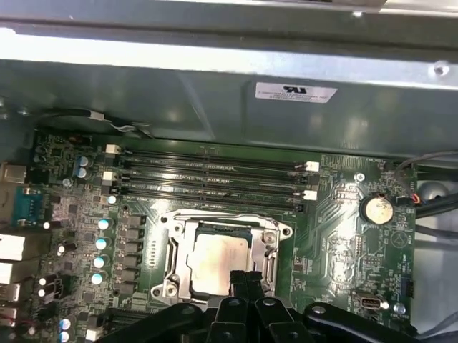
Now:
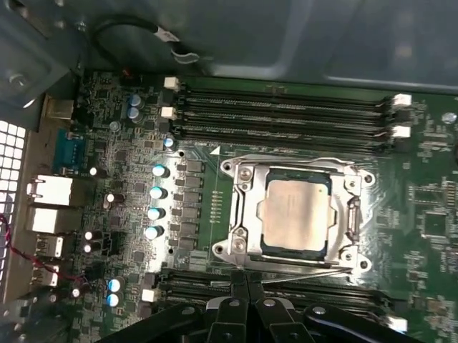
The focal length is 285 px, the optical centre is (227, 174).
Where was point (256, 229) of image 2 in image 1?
[186, 276]
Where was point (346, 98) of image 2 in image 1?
[269, 160]
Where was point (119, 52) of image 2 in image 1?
[64, 124]
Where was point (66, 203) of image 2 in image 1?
[20, 258]
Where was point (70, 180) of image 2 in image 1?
[23, 238]
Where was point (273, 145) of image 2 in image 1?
[204, 201]
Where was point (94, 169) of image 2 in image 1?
[47, 224]
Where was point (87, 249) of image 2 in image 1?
[41, 294]
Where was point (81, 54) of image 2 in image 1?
[30, 131]
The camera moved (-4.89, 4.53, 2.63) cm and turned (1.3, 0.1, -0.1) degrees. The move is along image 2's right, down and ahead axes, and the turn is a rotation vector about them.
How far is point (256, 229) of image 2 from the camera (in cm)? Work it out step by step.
Match in image 1: (186, 276)
Lens distortion: small
Without the rotation = (186, 276) rotated by (-1.3, -0.1, 0.1) degrees = (185, 283)
Parallax in x = 185 - 256 = -71 px
Pixels from centre = 185 - 227 = -42 px
Depth = (focal length * move right - pixels from centre * move ahead) / parallax = (285 * (-4.89) - (-42) * 2.63) / (-71) = (-1393.65 - (-110.46)) / (-71) = -1283.19 / (-71) = 18.1 cm
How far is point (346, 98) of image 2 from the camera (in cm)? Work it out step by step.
Match in image 1: (269, 160)
Lens distortion: small
Without the rotation = (269, 160) rotated by (-1.3, -0.1, 0.1) degrees = (268, 167)
Parallax in x = 268 - 346 = -78 px
Pixels from centre = 268 - 227 = 41 px
Depth = (focal length * move right - pixels from centre * move ahead) / parallax = (285 * (-4.89) - 41 * 2.63) / (-78) = (-1393.65 - 107.83) / (-78) = -1501.48 / (-78) = 19.2 cm
